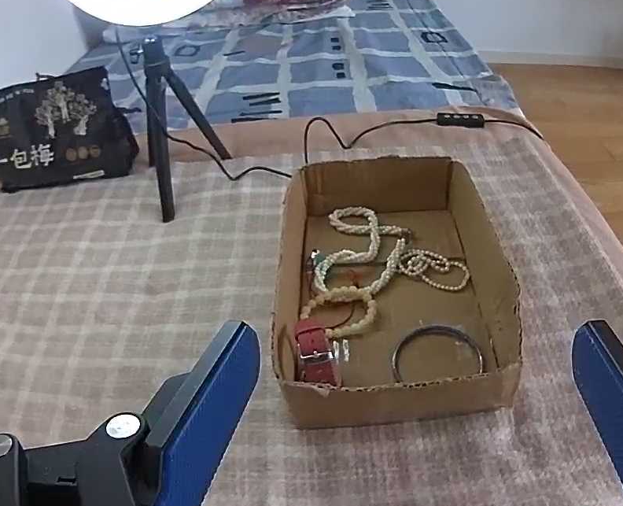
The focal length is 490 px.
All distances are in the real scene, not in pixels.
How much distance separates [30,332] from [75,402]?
0.361 ft

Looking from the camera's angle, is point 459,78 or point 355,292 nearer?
point 355,292

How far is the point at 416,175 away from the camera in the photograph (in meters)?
0.483

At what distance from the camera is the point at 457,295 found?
16.23 inches

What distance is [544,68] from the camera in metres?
1.629

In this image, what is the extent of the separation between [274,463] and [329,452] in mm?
40

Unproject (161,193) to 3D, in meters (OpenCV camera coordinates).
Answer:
(-0.177, -0.064, 0.545)

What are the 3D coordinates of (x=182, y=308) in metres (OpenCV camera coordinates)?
(-0.120, 0.053, 0.439)

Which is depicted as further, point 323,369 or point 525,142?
point 525,142

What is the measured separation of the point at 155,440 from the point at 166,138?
0.498m

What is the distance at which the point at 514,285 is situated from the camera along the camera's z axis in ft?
1.111

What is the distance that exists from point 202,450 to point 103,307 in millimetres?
403

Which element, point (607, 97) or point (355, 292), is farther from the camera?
point (607, 97)

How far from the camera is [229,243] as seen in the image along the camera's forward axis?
501 millimetres

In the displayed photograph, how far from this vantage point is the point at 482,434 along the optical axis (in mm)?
316

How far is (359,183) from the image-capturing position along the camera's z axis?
49.3cm

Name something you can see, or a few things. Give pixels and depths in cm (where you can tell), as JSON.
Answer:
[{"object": "shallow cardboard box", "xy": [509, 304], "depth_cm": 34.4}, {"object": "black printed bag", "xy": [49, 131], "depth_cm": 57.6}, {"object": "red watch strap", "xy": [316, 353], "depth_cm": 31.5}, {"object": "dark bangle", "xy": [444, 352]}]

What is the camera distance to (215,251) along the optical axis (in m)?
0.494
